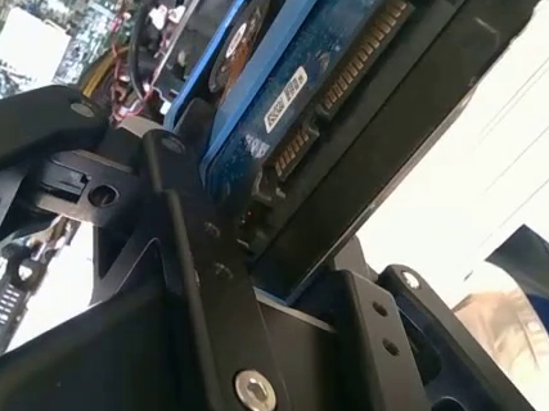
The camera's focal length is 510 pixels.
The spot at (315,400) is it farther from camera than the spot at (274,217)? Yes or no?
No.

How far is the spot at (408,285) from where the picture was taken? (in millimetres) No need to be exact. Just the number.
119

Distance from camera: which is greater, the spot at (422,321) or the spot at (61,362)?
spot at (422,321)

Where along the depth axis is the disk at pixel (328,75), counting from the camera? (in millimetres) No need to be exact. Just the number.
96

